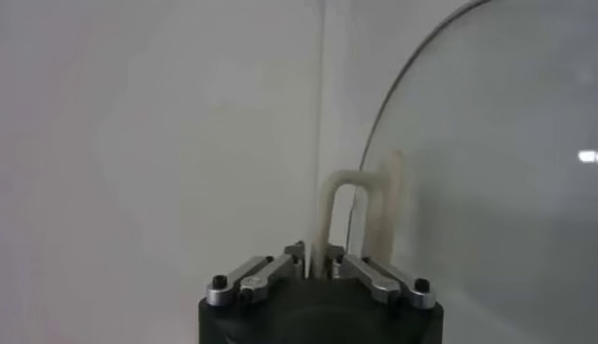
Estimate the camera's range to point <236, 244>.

Somewhere near 56.5 centimetres.

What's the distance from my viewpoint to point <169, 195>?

Approximately 54.8 centimetres.

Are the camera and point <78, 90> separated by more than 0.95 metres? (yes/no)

No

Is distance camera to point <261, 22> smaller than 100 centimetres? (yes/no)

Yes

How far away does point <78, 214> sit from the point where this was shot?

Around 53.4 centimetres.

